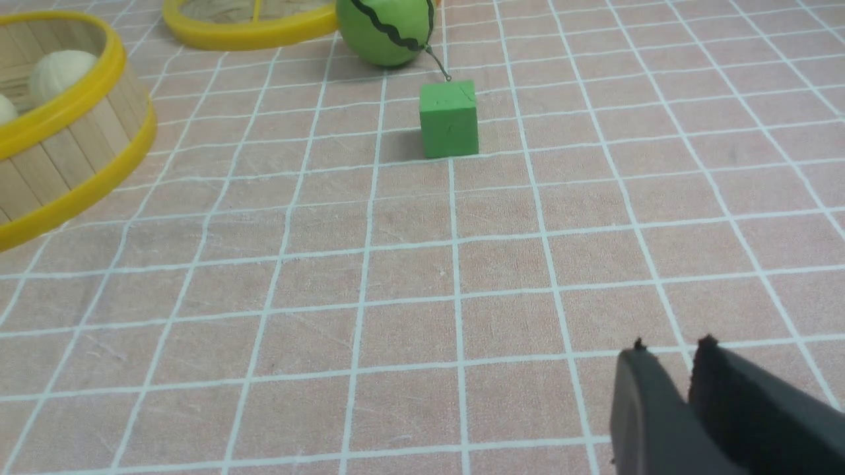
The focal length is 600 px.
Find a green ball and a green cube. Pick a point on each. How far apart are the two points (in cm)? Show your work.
Green ball: pixel (386, 30), depth ≈ 43.9 cm
Green cube: pixel (449, 119), depth ≈ 36.5 cm
Gap across the image ≈ 9.3 cm
Depth gap = 43.9 - 36.5 = 7.4 cm
Total distance = sqrt(gap across the image^2 + depth gap^2) = sqrt(9.3^2 + 7.4^2) = 11.9 cm
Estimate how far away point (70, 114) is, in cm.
35.9
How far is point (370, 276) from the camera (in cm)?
31.2
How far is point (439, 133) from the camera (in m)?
0.372
